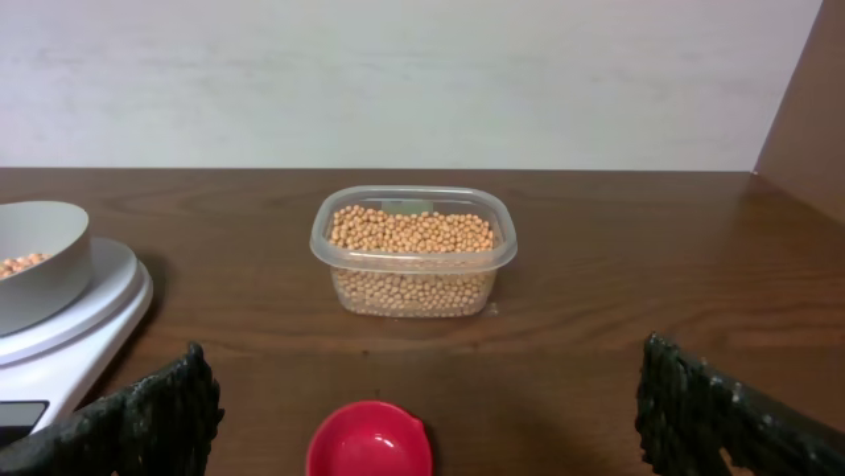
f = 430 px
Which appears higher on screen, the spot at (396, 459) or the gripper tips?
The gripper tips are higher in the 2D image.
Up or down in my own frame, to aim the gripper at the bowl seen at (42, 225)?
In the gripper's frame, the vertical direction toward the bowl seen at (42, 225) is down.
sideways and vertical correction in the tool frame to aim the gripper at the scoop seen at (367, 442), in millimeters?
To center the scoop seen at (367, 442) on the tool axis, the gripper moves 29 mm left and 133 mm down.
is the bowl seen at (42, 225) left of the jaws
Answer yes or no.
yes
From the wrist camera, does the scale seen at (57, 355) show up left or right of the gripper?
It's left for the scale seen at (57, 355).
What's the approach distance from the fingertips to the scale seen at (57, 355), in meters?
0.143 m along the approach axis.
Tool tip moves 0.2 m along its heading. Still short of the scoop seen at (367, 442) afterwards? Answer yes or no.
no
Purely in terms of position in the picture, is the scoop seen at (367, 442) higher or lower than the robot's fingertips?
In the picture, the scoop seen at (367, 442) appears lower than the robot's fingertips.
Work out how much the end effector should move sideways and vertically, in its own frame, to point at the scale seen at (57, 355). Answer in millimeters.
The gripper should go 234 mm left and 112 mm down.
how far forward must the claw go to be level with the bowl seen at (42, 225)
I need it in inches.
Something like 8.8 in.
